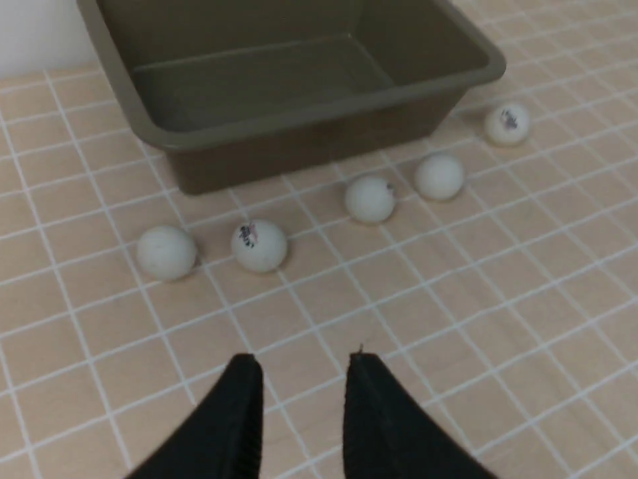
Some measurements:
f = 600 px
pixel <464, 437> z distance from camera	393 mm
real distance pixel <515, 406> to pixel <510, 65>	417 mm
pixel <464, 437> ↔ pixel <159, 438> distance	194 mm
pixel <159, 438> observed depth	359 mm
